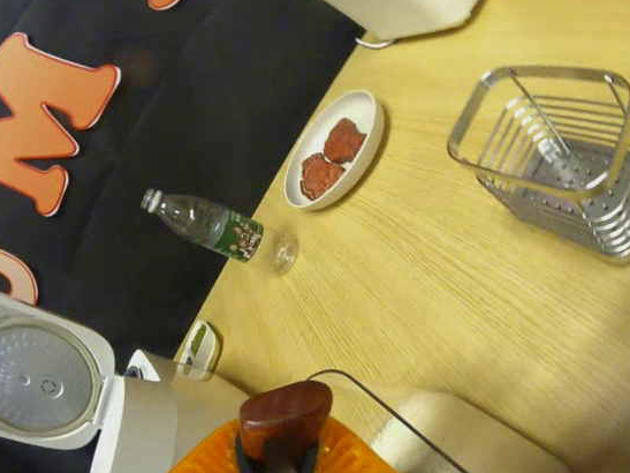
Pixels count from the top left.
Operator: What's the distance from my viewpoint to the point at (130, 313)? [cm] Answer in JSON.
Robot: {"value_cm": 75.2}
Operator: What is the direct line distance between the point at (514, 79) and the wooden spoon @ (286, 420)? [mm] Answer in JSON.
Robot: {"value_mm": 238}
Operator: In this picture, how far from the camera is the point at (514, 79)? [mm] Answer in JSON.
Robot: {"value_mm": 186}
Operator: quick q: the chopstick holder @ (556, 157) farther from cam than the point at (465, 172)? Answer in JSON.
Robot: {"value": false}
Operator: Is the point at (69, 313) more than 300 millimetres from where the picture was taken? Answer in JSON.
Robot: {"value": true}
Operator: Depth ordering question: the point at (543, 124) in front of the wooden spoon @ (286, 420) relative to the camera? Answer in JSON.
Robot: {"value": false}
